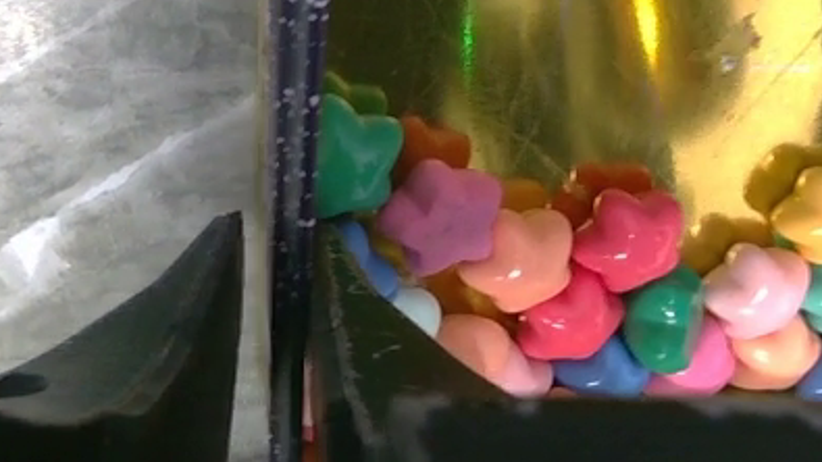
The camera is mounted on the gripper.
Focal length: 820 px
### check: width of one of the candies < 1.4 in? Answer yes or no.
yes

### depth of the candies
In inches, please.
I'd say 6.5 in.

